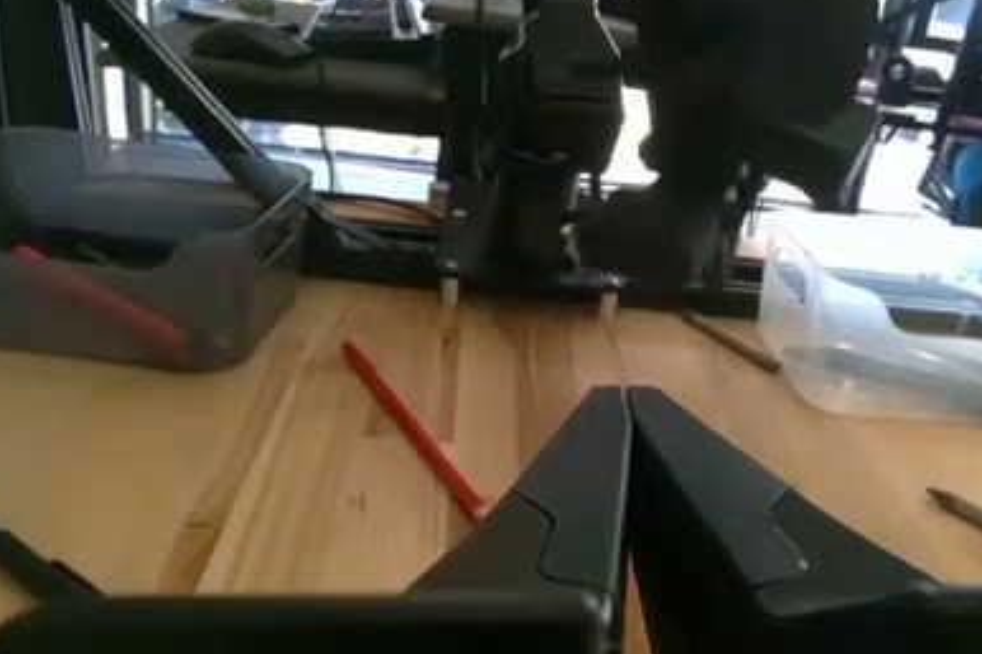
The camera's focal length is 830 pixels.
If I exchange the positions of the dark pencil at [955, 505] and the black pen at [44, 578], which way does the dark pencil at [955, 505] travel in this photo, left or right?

Left.

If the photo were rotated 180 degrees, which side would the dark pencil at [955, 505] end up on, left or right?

Left.

